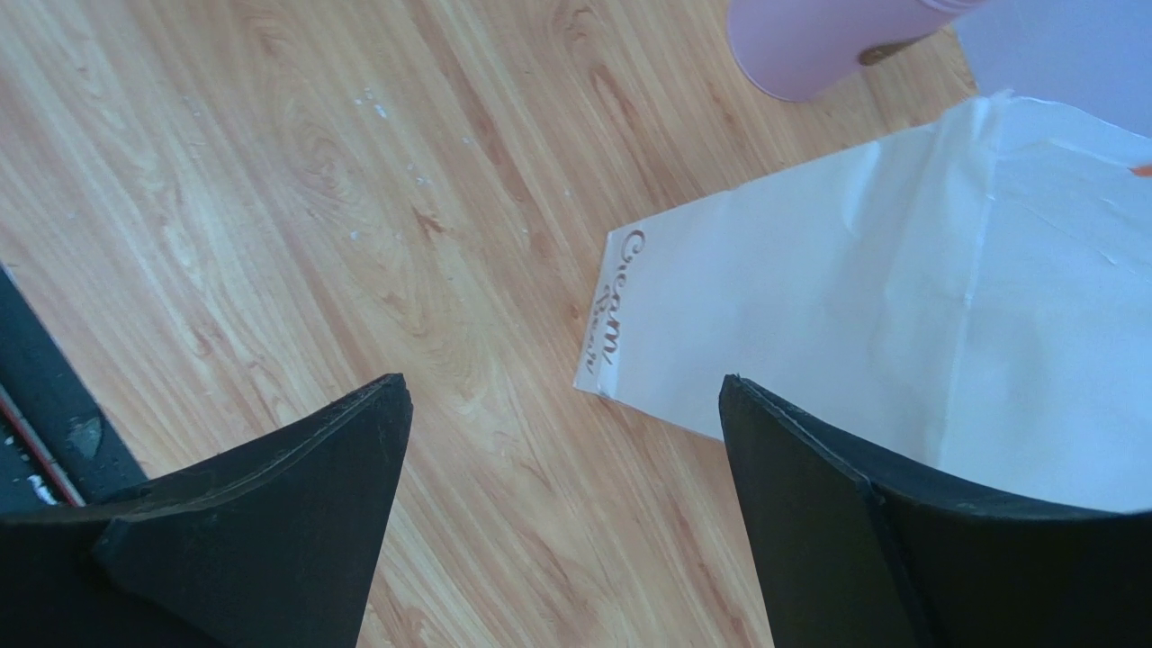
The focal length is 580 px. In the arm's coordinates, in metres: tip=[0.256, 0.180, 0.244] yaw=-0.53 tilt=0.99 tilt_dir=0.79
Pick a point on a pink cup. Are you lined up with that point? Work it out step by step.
Pink cup: at (824, 40)
Spot straight below the gripper: (443, 371)
Offset right in the picture ≈ 0.236 m
Offset up in the picture ≈ 0.216 m
Picture right, in the arm's axes = (cos(yaw), sin(yaw)) = (cos(-0.53), sin(-0.53)) = (0.863, -0.506)
Picture up, in the arm's axes = (-sin(yaw), cos(yaw)) = (0.506, 0.863)
Move = offset right * picture right + offset up * picture up = 0.236 * (0.863, -0.506) + 0.216 * (0.506, 0.863) = (0.313, 0.067) m
New position = tip + move = (0.256, 0.180) + (0.313, 0.067) = (0.569, 0.247) m
Length of the move = sqrt(0.313^2 + 0.067^2) = 0.320 m
Lined up (within 0.02 m)? 0.320 >= 0.02, so no
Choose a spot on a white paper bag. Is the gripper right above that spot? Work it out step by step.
White paper bag: at (879, 311)
Spot straight below the gripper: (443, 371)
Offset right in the picture ≈ 0.090 m
Offset up in the picture ≈ 0.020 m
Picture right, in the arm's axes = (cos(yaw), sin(yaw)) = (cos(-0.53), sin(-0.53)) = (0.863, -0.506)
Picture up, in the arm's axes = (-sin(yaw), cos(yaw)) = (0.506, 0.863)
Move = offset right * picture right + offset up * picture up = 0.090 * (0.863, -0.506) + 0.020 * (0.506, 0.863) = (0.088, -0.028) m
New position = tip + move = (0.256, 0.180) + (0.088, -0.028) = (0.344, 0.152) m
Length of the move = sqrt(0.088^2 + (-0.028)^2) = 0.092 m
Lined up (within 0.02 m)? 0.092 >= 0.02, so no
